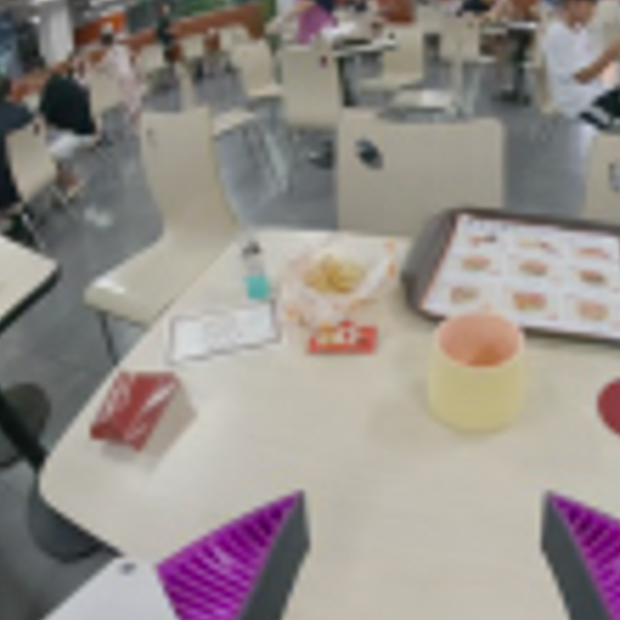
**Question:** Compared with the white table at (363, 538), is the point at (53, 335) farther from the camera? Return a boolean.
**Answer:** true

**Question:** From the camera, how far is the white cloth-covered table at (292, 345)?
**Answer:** There isn't a white cloth-covered table in this view.

